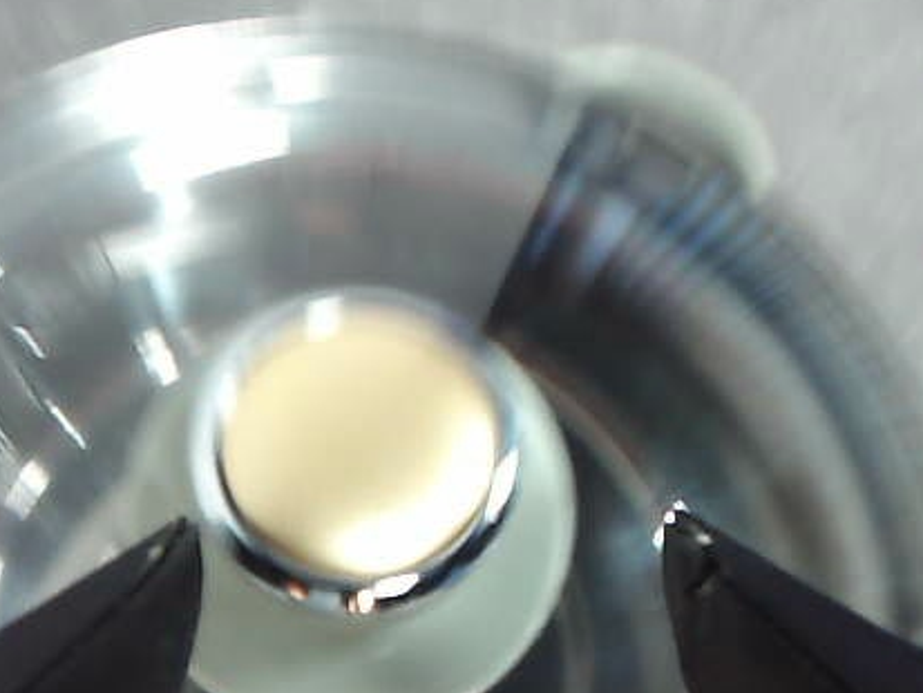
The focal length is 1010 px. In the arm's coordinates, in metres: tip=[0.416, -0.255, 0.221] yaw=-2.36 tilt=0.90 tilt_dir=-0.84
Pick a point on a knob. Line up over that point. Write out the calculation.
Knob: pixel (360, 475)
Spot straight below the gripper: (429, 561)
Offset right in the image ≈ -0.009 m
Offset up in the image ≈ 0.012 m
Image right, in the arm's axes = (cos(yaw), sin(yaw)) = (cos(-2.36), sin(-2.36)) = (-0.710, -0.704)
Image up, in the arm's axes = (-sin(yaw), cos(yaw)) = (0.704, -0.710)
Move = offset right · image right + offset up · image up = -0.009 · (-0.710, -0.704) + 0.012 · (0.704, -0.710) = (0.015, -0.002) m
Goal = tip + move = (0.416, -0.255) + (0.015, -0.002) = (0.431, -0.257) m
Distance to move = √(0.015² + (-0.002)²) = 0.015 m
Lined up to begin with (within 0.02 m)? 0.015 < 0.02, so yes
